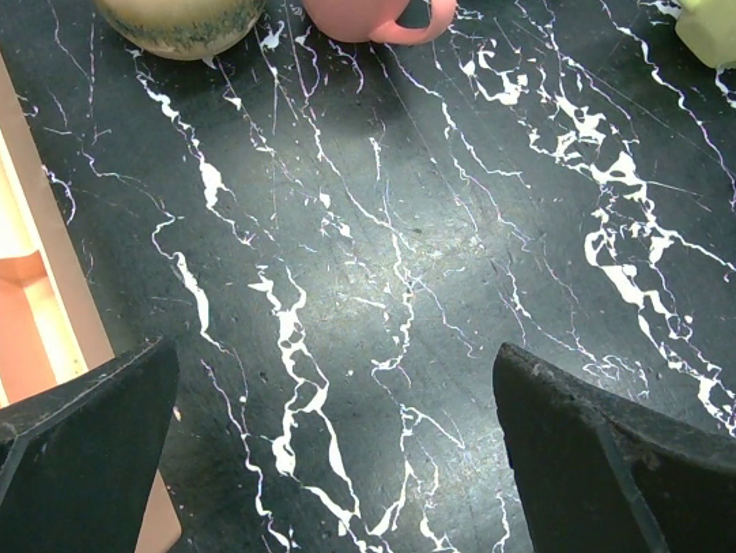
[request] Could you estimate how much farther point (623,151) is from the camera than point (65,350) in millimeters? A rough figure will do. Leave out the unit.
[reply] 57
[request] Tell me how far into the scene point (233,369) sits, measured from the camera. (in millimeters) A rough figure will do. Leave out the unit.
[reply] 293
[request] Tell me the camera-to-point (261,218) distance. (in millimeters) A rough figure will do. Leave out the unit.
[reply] 311
